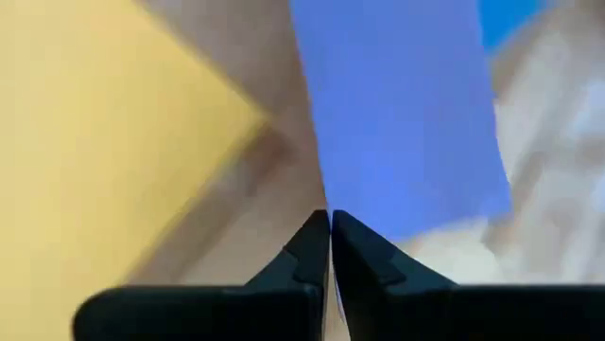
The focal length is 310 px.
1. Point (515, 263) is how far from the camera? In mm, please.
252 mm
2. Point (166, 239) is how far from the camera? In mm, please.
169 mm
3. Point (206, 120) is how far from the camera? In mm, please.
181 mm
